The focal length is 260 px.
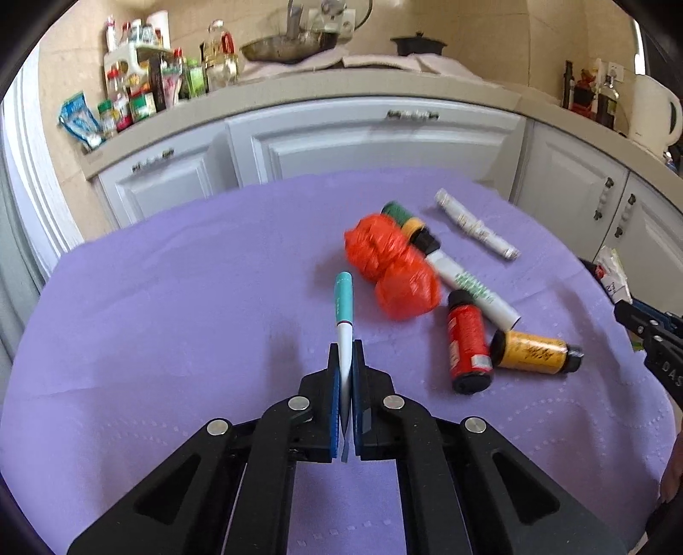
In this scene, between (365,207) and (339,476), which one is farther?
(365,207)

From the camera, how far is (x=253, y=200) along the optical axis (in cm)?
32.1

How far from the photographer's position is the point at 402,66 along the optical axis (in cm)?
47.1

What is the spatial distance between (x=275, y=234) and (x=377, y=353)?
17.0 cm

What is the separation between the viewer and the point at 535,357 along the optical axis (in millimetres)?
125

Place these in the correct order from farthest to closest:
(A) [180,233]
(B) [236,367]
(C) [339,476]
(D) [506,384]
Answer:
1. (A) [180,233]
2. (B) [236,367]
3. (D) [506,384]
4. (C) [339,476]

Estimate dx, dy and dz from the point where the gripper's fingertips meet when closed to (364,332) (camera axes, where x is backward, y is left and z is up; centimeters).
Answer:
(-4.0, -1.3, 0.5)

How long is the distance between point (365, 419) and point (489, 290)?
152 millimetres

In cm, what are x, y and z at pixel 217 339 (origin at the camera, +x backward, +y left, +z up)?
(-17.1, 9.2, -3.8)

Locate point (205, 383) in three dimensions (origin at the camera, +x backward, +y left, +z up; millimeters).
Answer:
(-145, 91, -63)

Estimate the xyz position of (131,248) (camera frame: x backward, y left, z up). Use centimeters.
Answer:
(-27.1, 29.6, 5.3)

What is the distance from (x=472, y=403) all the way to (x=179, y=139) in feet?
2.171

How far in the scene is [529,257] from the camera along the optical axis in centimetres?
21.6

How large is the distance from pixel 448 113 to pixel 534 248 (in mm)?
451

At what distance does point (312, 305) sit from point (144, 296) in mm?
178

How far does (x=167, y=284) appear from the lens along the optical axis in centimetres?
21.7

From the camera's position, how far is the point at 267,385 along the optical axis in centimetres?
14.6

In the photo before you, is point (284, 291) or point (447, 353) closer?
point (447, 353)

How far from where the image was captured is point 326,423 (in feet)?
0.231

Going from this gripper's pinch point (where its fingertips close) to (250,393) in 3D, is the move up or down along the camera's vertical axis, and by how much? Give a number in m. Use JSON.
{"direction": "down", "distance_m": 0.030}

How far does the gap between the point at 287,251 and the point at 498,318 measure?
18.8 centimetres

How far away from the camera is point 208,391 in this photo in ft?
0.464

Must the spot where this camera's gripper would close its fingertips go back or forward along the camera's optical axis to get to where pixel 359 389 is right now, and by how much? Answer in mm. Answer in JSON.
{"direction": "back", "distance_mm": 48}

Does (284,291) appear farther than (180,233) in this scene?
No

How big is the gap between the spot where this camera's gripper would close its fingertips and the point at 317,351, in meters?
0.037

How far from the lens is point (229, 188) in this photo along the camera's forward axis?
54.1cm

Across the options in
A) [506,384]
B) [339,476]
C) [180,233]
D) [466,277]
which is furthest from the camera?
[180,233]
